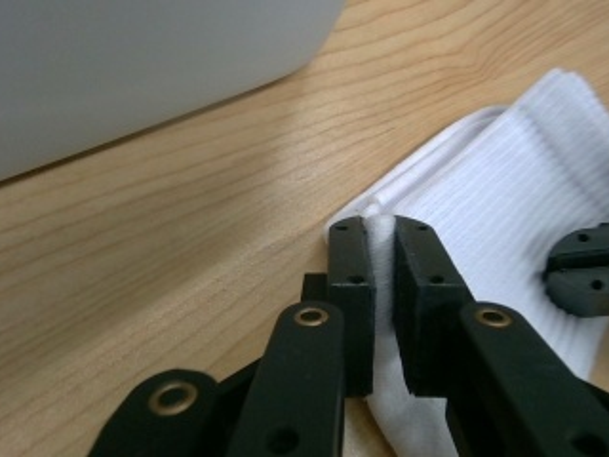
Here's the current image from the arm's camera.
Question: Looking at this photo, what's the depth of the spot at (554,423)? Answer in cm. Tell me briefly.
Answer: The distance from the camera to the spot at (554,423) is 4.5cm.

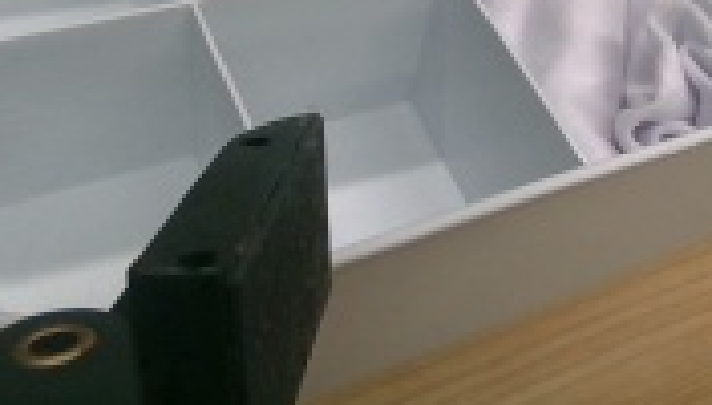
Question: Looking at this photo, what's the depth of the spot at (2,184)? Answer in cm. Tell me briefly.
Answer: The distance from the camera to the spot at (2,184) is 24.4cm.

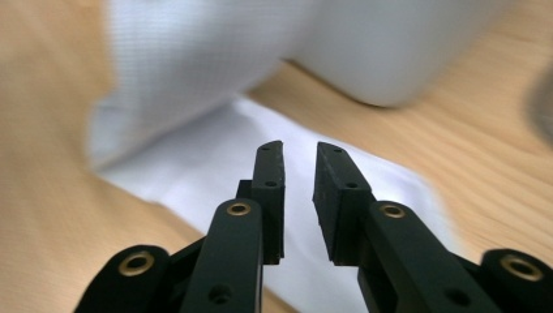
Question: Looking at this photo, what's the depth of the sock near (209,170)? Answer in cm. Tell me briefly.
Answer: The distance from the camera to the sock near (209,170) is 15.9cm.

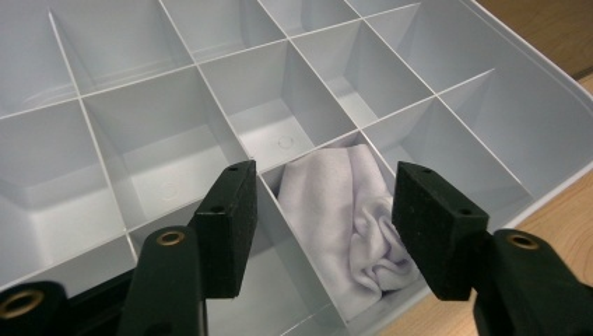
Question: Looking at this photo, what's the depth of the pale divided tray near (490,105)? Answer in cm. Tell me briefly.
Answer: The distance from the camera to the pale divided tray near (490,105) is 28.3cm.

